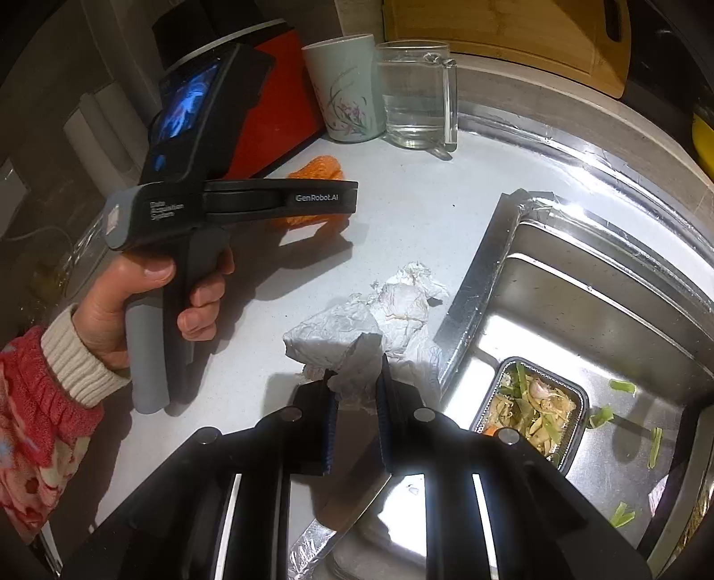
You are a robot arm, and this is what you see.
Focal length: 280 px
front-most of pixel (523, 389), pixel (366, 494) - pixel (366, 494)
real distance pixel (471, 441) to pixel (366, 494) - 9.1 cm
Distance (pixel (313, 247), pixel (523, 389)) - 31.8 cm
